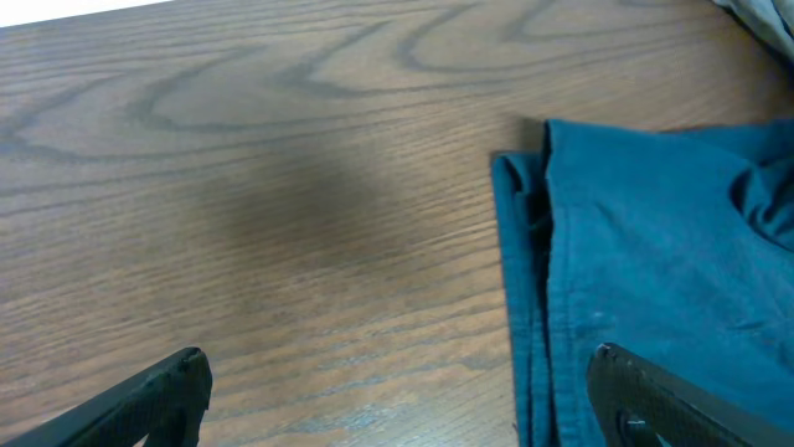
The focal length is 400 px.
Q1. Is the fingertip distance to the navy fabric at (646, 216) shorter than 100 mm? (yes/no)
A1. No

